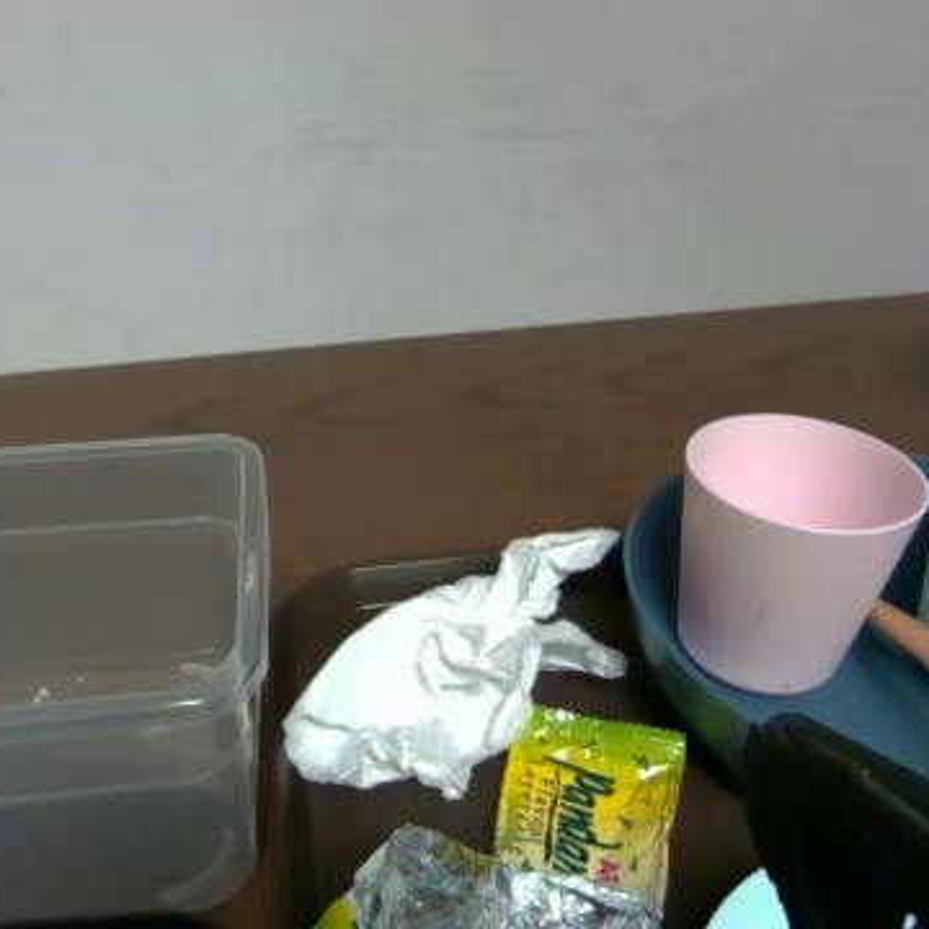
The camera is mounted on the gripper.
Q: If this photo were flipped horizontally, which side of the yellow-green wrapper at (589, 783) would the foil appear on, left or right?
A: right
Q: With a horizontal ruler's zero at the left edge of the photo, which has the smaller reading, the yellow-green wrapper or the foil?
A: the foil
